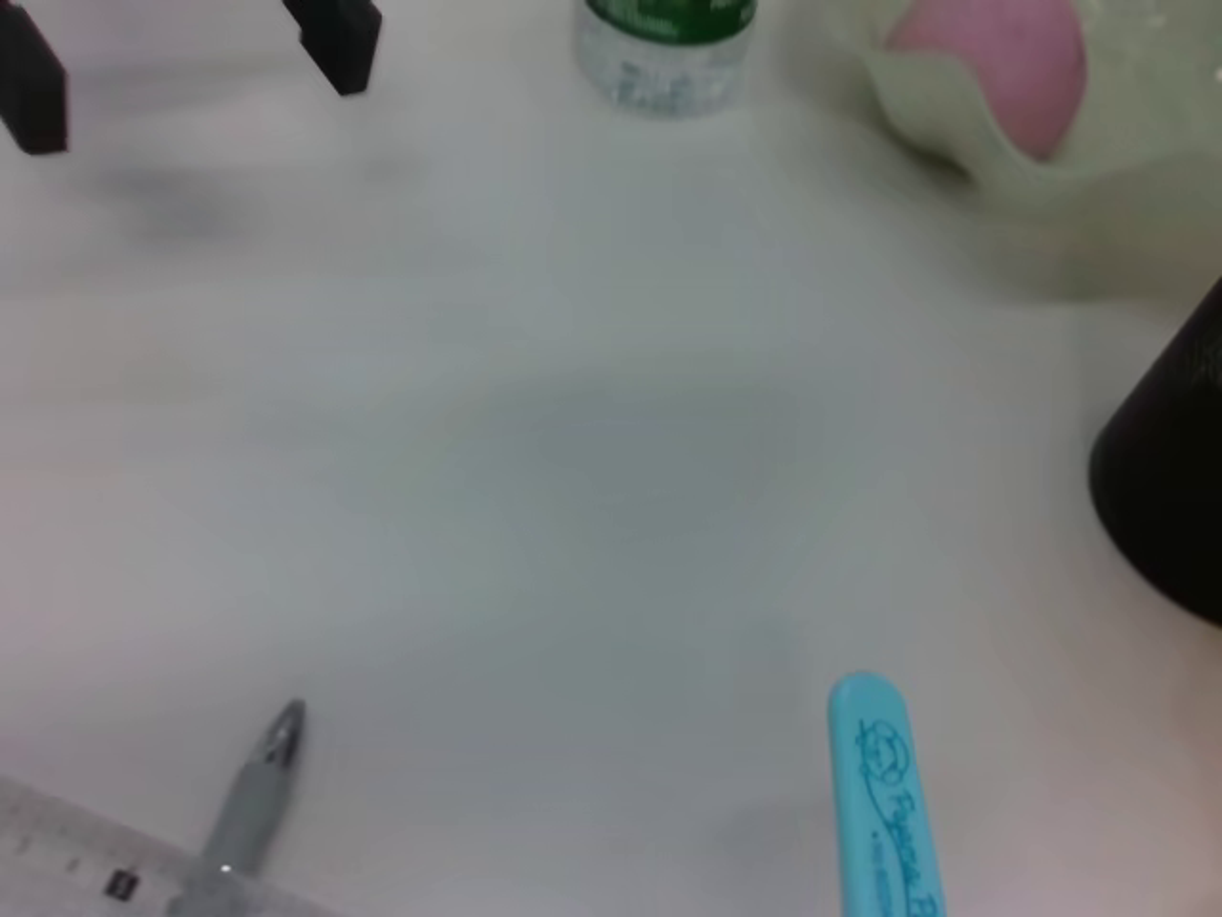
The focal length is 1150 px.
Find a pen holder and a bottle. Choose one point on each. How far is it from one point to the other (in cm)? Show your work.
Pen holder: pixel (1156, 463), depth: about 29.2 cm
Bottle: pixel (663, 58), depth: about 36.7 cm
Difference in the image plane: about 17.6 cm
Depth difference = 36.7 - 29.2 = 7.5 cm
Distance = sqrt(difference in the image plane^2 + depth difference^2) = sqrt(17.6^2 + 7.5^2) = 19.1 cm
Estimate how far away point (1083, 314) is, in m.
0.36
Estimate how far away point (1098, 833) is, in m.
0.27
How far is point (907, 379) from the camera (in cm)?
33.8
